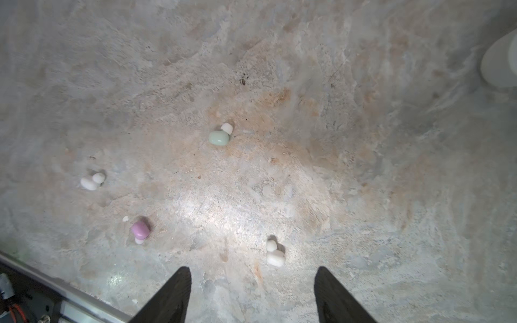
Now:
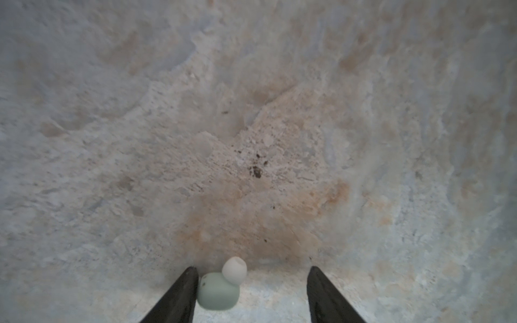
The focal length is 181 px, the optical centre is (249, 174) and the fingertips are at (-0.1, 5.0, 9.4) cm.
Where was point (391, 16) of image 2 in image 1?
[308, 4]
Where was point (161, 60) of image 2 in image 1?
[207, 33]
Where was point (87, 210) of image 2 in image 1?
[173, 97]
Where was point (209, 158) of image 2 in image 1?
[222, 75]
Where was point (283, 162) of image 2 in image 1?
[256, 77]
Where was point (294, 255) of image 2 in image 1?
[261, 130]
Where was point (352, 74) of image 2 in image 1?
[289, 32]
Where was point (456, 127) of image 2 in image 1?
[354, 57]
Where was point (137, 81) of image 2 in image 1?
[198, 42]
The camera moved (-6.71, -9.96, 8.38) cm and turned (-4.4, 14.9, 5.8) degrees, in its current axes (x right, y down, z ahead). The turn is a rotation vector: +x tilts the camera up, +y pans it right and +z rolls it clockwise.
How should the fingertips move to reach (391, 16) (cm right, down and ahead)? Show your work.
Same point in image 1: (308, 4)
Lens distortion: small
With the camera's turn undone = (308, 4) rotated by (4.4, -14.9, -5.8) degrees = (243, -20)
Parallax in x = 243 - 391 = -148 px
Pixels from centre = 243 - 249 = -6 px
Depth = (focal length * move right - pixels from centre * move ahead) / parallax = (181 * (-6.71) - (-6) * 8.38) / (-148) = (-1214.51 - (-50.28)) / (-148) = -1164.23 / (-148) = 7.9 cm
Right of the camera ≈ 6.1 cm
Down from the camera ≈ -6.4 cm
From the fingertips = (right, down, depth) - fingertips = (6.1, -6.4, 7.9) - (-0.1, 5.0, 9.4) = (6.2, -11.4, -1.5) cm
If I closed now, would that point be between the fingertips? no
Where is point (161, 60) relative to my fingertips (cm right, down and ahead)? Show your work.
Same point in image 1: (207, 33)
Lens distortion: small, but non-square pixels can throw off triangulation
Depth by eye ≈ 7.5 cm
Right of the camera ≈ -3.6 cm
Down from the camera ≈ -4.4 cm
From the fingertips = (right, down, depth) - fingertips = (-3.6, -4.4, 7.5) - (-0.1, 5.0, 9.4) = (-3.5, -9.4, -1.9) cm
If I closed now, would that point be between the fingertips? no
